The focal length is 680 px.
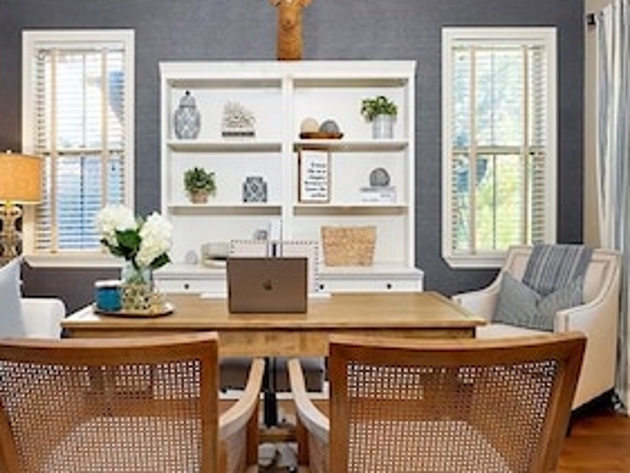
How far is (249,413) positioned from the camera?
172 centimetres

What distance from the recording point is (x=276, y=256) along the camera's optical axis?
2.70 metres

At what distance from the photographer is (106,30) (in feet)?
15.0

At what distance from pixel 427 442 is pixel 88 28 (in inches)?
160

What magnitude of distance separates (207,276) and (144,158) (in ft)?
3.24

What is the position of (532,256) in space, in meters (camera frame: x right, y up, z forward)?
(1.39, -0.13, 4.44)

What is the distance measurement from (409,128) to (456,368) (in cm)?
327

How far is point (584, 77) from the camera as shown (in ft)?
15.5

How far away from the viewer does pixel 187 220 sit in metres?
4.73

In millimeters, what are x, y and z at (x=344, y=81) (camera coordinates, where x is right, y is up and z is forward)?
(191, 1065, 4635)

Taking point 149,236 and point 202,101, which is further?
point 202,101

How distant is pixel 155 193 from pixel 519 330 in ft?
8.21

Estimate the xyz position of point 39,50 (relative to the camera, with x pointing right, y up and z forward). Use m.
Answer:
(-1.95, 1.31, 4.63)

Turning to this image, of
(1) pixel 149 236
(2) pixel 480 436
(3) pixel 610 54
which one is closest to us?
(2) pixel 480 436

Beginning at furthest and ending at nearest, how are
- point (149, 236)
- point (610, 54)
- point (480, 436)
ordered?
point (610, 54) > point (149, 236) > point (480, 436)

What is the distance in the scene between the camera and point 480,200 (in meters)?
4.77

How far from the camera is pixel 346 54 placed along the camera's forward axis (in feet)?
15.2

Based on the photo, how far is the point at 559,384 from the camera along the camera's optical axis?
1.46 m

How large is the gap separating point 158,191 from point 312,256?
1.89 metres

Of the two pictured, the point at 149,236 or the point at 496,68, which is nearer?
the point at 149,236

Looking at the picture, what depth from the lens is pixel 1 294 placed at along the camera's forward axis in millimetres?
3278

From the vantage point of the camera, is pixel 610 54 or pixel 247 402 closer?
pixel 247 402

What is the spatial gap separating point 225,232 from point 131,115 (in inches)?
40.7
